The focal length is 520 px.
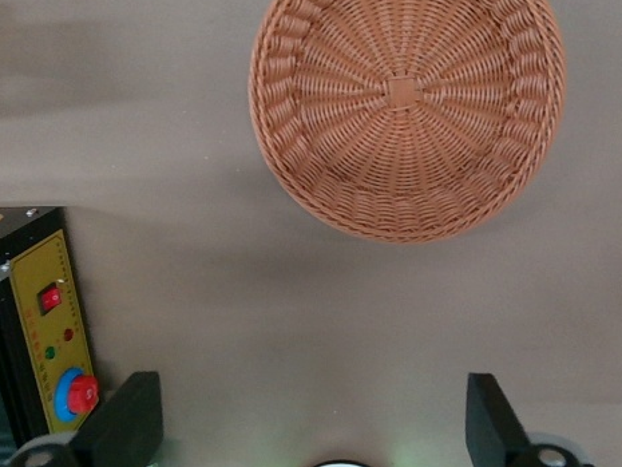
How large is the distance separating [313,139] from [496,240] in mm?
233

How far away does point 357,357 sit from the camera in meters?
0.64

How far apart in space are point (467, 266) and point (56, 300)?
0.46 metres

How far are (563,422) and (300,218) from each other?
42.6 cm

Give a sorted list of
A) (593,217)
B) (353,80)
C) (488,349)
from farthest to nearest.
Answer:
(488,349) → (593,217) → (353,80)

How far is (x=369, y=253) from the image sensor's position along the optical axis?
1.936 feet

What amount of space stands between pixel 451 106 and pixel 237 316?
0.35m

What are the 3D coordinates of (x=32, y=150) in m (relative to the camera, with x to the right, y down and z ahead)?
(-0.303, -0.092, 0.591)

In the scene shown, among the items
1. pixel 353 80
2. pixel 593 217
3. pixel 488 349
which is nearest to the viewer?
pixel 353 80

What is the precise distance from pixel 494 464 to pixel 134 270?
1.871ft

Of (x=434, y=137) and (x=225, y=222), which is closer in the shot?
(x=434, y=137)

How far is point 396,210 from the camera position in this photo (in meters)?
0.54

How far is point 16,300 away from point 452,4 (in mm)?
507

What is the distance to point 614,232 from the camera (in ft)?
1.80

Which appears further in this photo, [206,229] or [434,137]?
[206,229]

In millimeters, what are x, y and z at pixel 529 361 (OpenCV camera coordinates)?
(267, 157, 618)

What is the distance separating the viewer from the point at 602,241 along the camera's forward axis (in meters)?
0.55

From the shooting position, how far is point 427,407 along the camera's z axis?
0.66 m

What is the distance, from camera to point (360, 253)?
59.1 cm

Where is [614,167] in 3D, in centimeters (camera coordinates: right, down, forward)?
(32.5, -7.0, 52.4)

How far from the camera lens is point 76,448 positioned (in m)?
0.12

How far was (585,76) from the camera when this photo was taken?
49.6 centimetres
